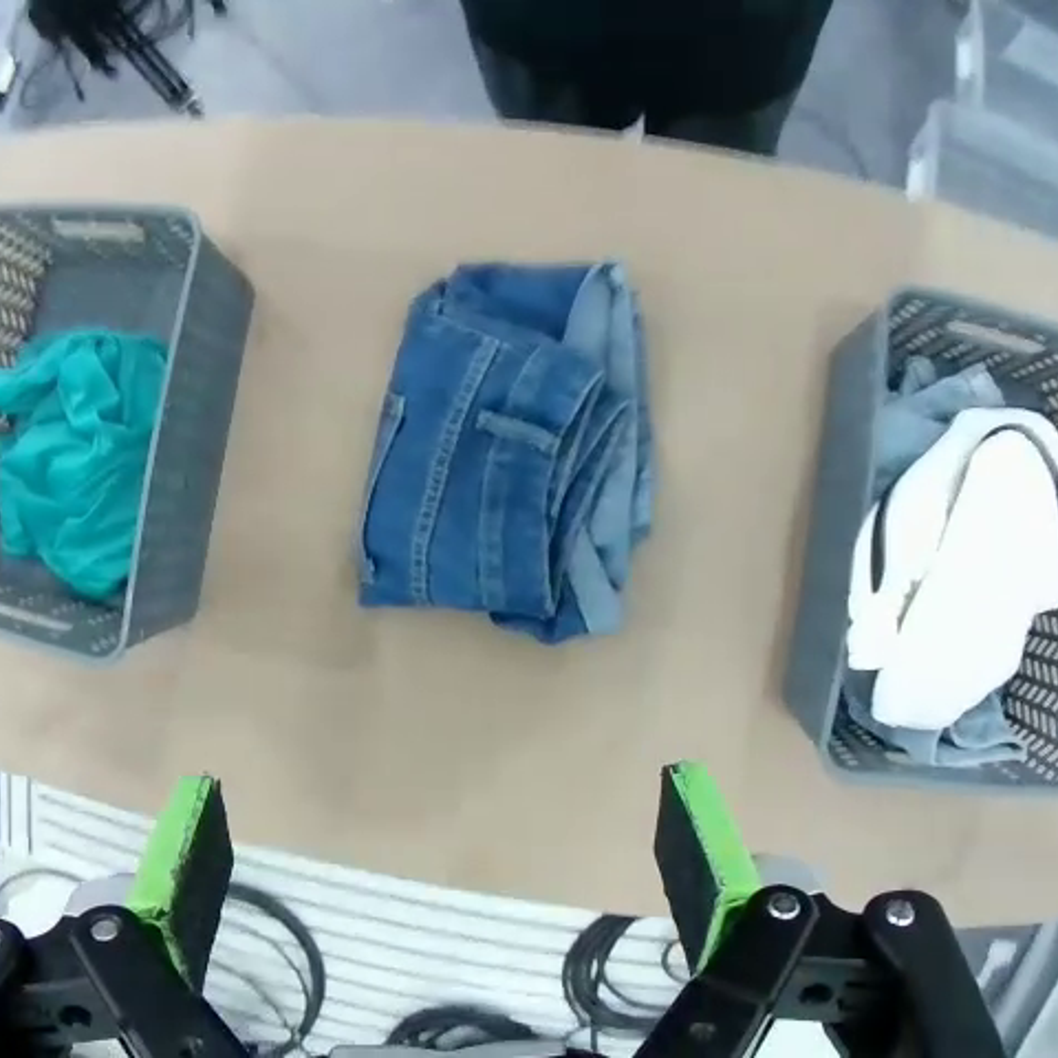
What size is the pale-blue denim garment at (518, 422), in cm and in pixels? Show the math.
True span ≈ 24.8 cm
Edge pixels: (495, 619), (537, 267)
Span in the image = √((537 − 495)² + (619 − 267)²) = 354 px
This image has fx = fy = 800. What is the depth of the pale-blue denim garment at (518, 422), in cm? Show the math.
Depth = focal length × true span ÷ span in the image = 800 × 24.8 ÷ 354 = 56.0 cm
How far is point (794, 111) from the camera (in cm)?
133.6
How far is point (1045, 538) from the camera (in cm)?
37.9
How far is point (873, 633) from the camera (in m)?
0.396
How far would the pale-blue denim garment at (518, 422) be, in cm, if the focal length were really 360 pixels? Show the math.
Depth = focal length × true span ÷ span in the image = 360 × 24.8 ÷ 354 = 25.2 cm
